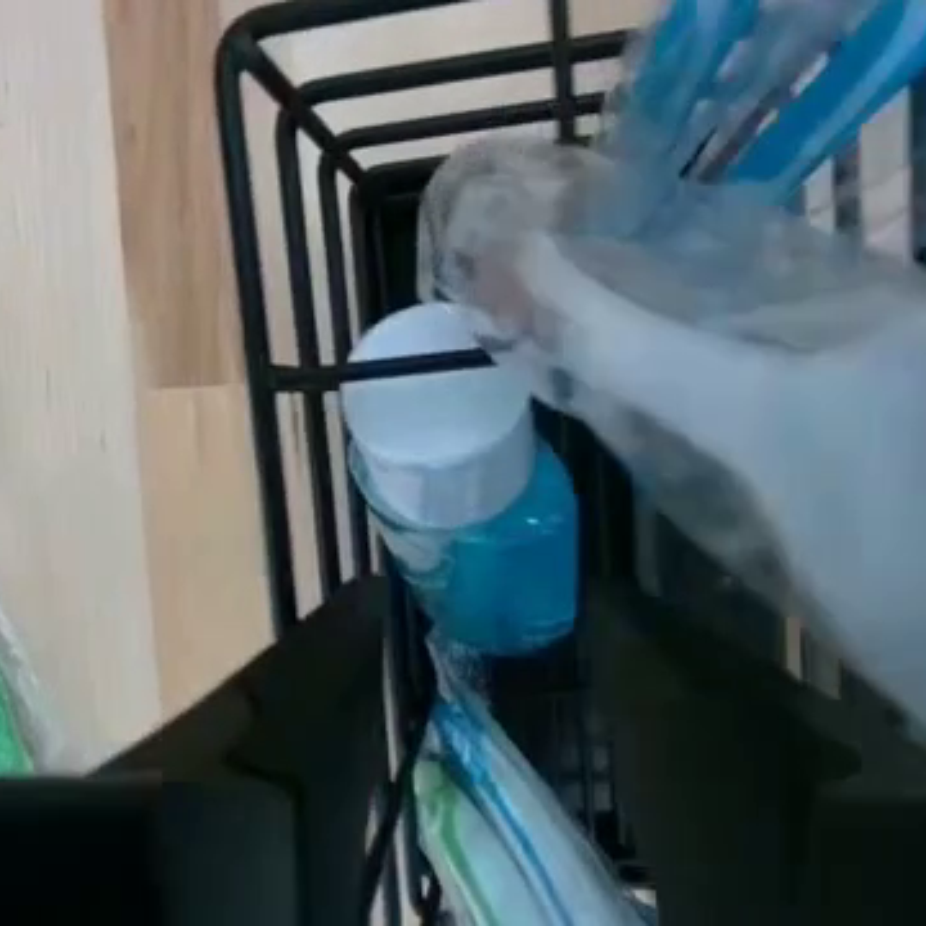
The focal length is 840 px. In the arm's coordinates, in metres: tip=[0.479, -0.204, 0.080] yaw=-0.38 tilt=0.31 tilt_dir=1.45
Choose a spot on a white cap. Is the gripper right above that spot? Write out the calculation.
White cap: pixel (441, 425)
Going straight down, the gripper lands at: (485, 524)
Error right in the picture ~ -0.007 m
Error up in the picture ~ 0.023 m
Picture right, in the arm's axes = (cos(yaw), sin(yaw)) = (cos(-0.38), sin(-0.38)) = (0.929, -0.371)
Picture up, in the arm's axes = (-sin(yaw), cos(yaw)) = (0.371, 0.929)
Move = error right * picture right + error up * picture up = -0.007 * (0.929, -0.371) + 0.023 * (0.371, 0.929) = (0.002, 0.024) m
New position = tip + move = (0.479, -0.204) + (0.002, 0.024) = (0.481, -0.180) m
Length of the move = sqrt(0.002**2 + 0.024**2) = 0.024 m
Lined up (within 0.02 m)? 0.024 >= 0.02, so no
